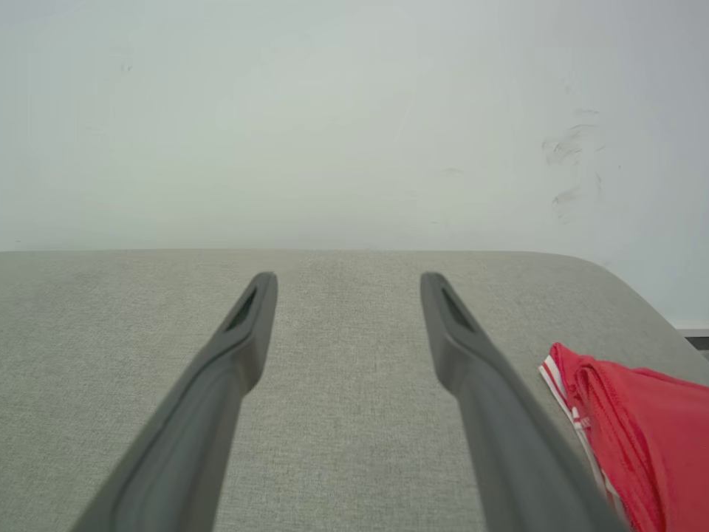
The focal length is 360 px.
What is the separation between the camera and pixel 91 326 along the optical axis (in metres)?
0.368

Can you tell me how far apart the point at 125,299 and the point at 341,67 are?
458mm

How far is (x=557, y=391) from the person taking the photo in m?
0.295

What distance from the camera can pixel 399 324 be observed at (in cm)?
36.6

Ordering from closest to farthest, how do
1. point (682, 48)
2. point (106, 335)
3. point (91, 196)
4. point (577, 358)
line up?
point (577, 358)
point (106, 335)
point (682, 48)
point (91, 196)

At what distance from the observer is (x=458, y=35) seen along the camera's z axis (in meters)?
0.543

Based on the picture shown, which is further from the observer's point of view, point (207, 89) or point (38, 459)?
point (207, 89)

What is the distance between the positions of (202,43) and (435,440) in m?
0.636

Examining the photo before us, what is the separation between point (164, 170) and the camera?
659 mm

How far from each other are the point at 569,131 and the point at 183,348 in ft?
2.157

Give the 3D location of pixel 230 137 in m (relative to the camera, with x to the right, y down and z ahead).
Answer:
(-0.218, -0.225, 0.626)

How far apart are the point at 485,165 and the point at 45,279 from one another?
0.692m

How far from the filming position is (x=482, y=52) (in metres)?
0.553

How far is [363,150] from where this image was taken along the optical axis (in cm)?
63.1

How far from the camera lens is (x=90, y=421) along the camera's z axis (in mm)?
271

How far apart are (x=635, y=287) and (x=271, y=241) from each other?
2.454 feet

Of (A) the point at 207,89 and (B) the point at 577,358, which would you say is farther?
(A) the point at 207,89

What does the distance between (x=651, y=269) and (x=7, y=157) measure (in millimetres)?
1291

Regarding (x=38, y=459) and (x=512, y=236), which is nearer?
(x=38, y=459)

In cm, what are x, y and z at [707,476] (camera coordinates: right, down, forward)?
(20.2, 12.0, 20.0)

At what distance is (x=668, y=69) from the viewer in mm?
552

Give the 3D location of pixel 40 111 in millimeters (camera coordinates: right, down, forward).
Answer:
(-566, -280, 617)

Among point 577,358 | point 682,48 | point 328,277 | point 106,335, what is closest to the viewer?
point 577,358
